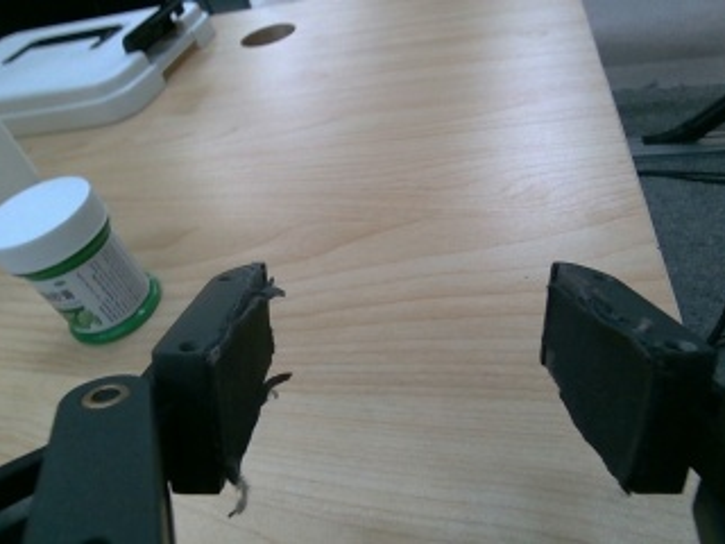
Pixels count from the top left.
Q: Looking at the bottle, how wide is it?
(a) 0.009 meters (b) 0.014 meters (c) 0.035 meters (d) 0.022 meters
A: c
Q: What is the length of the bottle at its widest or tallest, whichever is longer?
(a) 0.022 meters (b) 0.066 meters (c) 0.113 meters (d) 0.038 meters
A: b
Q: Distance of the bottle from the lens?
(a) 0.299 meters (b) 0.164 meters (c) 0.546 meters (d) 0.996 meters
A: b
